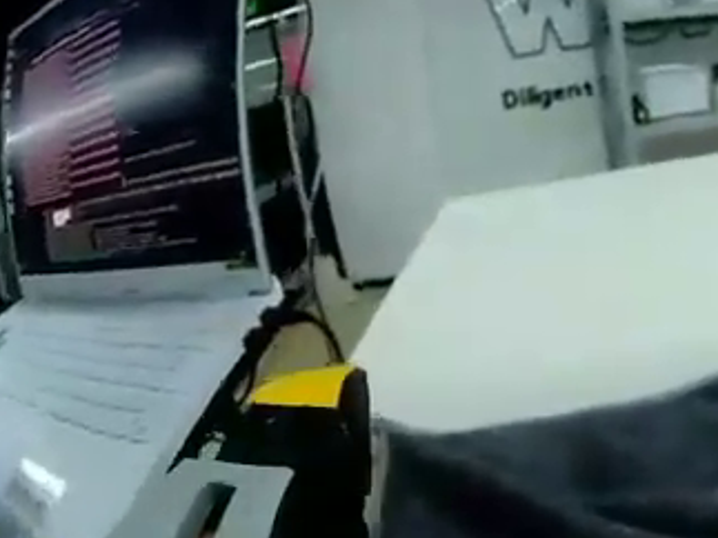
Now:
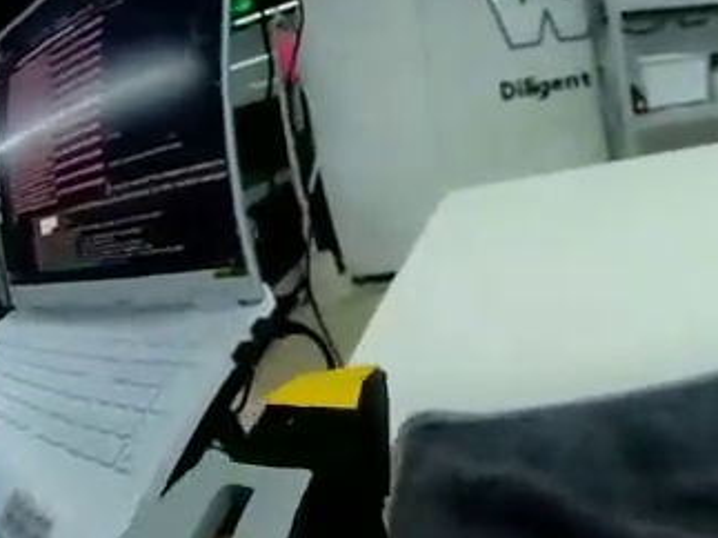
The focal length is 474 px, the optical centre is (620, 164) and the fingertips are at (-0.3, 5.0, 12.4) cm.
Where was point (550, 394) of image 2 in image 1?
[543, 401]
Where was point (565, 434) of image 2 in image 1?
[554, 440]
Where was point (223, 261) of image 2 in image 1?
[234, 253]
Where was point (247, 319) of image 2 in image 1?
[257, 307]
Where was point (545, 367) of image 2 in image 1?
[538, 374]
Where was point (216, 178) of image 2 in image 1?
[230, 175]
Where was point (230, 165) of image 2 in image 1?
[243, 163]
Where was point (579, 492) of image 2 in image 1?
[568, 497]
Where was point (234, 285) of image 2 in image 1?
[245, 276]
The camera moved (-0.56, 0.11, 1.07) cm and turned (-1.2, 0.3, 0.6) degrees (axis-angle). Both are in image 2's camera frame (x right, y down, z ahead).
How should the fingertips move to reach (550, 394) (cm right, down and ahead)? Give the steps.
Match in image 1: (543, 401)
Lens distortion: too large to triangulate
Depth ≈ 30.8 cm
Right of the camera ≈ -5.0 cm
Down from the camera ≈ 16.4 cm
Offset = (right, down, depth) − fingertips = (-5.0, 16.4, 30.8) − (-0.3, 5.0, 12.4) = (-4.7, 11.4, 18.4) cm
If I closed now, would that point be between the fingertips? no
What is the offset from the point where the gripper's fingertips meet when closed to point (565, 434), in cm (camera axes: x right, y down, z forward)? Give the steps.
Match in image 1: (554, 440)
Lens distortion: too large to triangulate
Depth ≈ 26.3 cm
Right of the camera ≈ -3.4 cm
Down from the camera ≈ 17.0 cm
Offset = (right, down, depth) − fingertips = (-3.4, 17.0, 26.3) − (-0.3, 5.0, 12.4) = (-3.1, 12.0, 13.9) cm
If I closed now, would that point be between the fingertips? no
